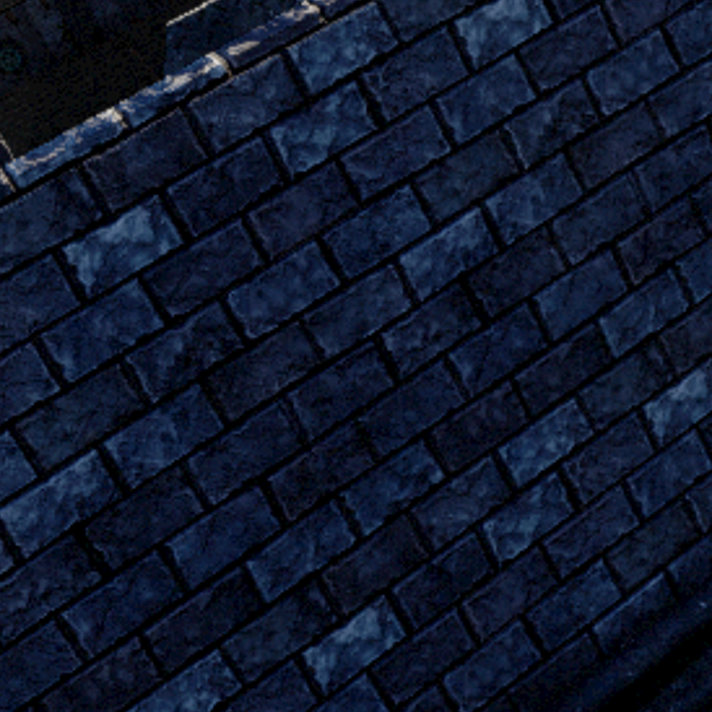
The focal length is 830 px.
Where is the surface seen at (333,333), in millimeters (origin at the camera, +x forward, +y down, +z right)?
(2728, -71, -90)

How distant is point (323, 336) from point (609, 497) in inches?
48.4

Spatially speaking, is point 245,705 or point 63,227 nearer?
point 63,227

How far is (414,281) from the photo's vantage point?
2.85 meters

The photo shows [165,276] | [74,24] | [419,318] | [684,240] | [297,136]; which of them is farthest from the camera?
[74,24]

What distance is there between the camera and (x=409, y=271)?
284 cm

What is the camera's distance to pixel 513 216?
9.87 ft

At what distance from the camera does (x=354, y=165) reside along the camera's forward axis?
2.75 metres

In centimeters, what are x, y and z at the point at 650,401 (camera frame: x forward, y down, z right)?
(327, 16, 100)

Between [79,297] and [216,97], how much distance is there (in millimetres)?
752

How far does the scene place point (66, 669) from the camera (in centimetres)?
237

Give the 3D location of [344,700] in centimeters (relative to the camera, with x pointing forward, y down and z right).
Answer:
(278, 113, -6)

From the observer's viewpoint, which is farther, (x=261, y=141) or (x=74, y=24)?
(x=74, y=24)

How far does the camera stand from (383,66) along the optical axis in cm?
278

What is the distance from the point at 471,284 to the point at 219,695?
1.58 metres

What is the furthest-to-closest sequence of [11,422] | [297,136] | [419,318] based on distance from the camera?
[419,318] → [297,136] → [11,422]

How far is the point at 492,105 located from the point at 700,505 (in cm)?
164

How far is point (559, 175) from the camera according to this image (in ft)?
10.1

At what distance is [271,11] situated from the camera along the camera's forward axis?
709cm

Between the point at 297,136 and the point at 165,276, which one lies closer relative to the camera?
the point at 165,276

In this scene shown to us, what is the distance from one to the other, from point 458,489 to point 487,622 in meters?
0.48

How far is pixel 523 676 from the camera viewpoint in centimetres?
307

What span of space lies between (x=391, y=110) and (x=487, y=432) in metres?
1.12
